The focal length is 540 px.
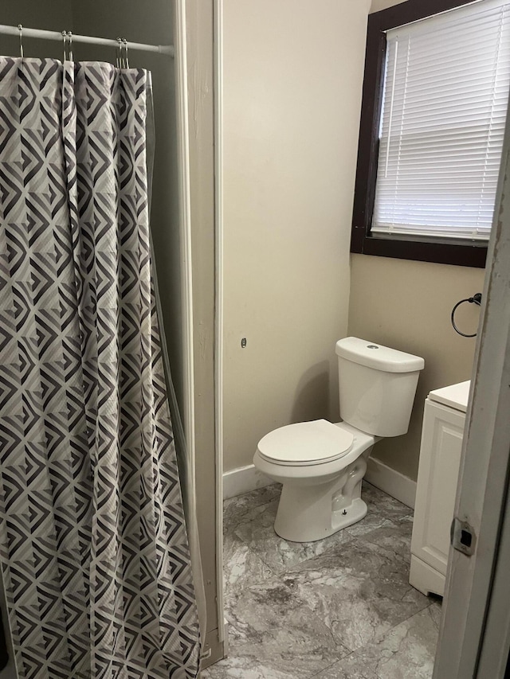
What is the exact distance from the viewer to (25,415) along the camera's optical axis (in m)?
1.36

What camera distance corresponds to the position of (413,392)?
2.41 m

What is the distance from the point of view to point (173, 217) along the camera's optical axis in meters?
1.46

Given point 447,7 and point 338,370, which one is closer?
point 447,7

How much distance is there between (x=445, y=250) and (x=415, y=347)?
0.47m

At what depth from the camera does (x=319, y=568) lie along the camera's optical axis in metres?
2.18

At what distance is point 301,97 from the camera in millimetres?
2441

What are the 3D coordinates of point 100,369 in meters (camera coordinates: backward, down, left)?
(-1.35, 0.08, 0.38)

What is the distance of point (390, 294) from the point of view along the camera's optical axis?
2.59 m

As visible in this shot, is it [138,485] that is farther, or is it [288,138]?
[288,138]

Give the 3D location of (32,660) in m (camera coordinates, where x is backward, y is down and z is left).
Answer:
(-1.50, 0.88, 0.61)

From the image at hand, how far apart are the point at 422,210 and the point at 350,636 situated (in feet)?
5.69

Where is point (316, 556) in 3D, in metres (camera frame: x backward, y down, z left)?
(-2.26, 0.90, -0.26)

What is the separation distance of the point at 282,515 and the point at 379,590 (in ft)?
1.66

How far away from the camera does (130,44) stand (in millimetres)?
1361

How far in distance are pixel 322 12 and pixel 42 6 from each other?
116cm

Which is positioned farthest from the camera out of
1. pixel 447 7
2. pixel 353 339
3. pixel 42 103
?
pixel 353 339

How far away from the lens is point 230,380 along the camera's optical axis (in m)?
2.54

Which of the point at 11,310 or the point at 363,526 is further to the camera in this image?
the point at 363,526

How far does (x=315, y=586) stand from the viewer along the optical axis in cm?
208

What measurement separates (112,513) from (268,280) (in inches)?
55.9

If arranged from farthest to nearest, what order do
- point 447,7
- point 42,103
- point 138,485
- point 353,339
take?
point 353,339
point 447,7
point 138,485
point 42,103

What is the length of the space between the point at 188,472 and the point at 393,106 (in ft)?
6.21
